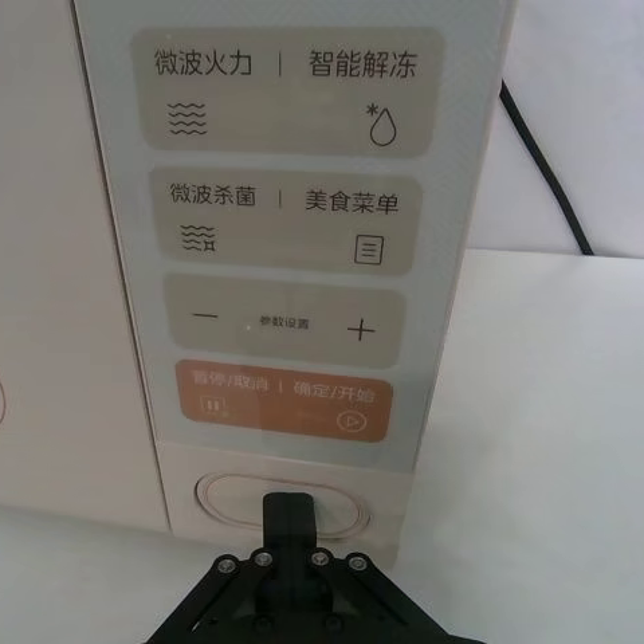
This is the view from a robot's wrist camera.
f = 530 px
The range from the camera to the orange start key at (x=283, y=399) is 0.145 meters.
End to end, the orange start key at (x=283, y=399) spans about 0.059 meters.
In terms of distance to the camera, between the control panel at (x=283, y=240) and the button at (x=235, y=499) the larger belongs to the button.
